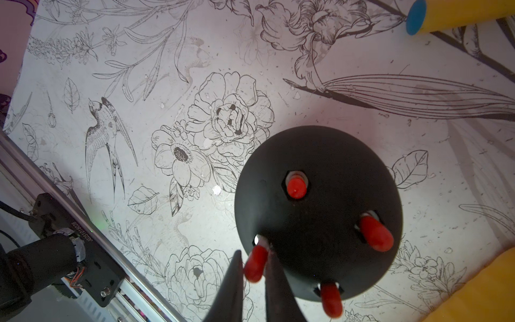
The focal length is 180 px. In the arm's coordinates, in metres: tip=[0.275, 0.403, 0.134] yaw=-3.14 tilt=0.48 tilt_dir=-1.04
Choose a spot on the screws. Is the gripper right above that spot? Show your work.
Screws: at (258, 239)
Going straight down, the gripper lands at: (253, 261)
Error right in the image ≈ 0.001 m
Error up in the image ≈ 0.007 m
Image right, in the arm's axes = (cos(yaw), sin(yaw)) = (cos(-3.14), sin(-3.14)) = (-1.000, -0.002)
Image up, in the arm's axes = (-sin(yaw), cos(yaw)) = (0.002, -1.000)
Move = error right × image right + error up × image up = 0.001 × (-1.000, -0.002) + 0.007 × (0.002, -1.000) = (-0.001, -0.007) m
Target = tip + move = (0.275, 0.403) + (-0.001, -0.007) = (0.274, 0.396) m
Length of the move = √((-0.001)² + (-0.007)²) = 0.007 m
Lined up (within 0.02 m)? 0.007 < 0.02, so yes
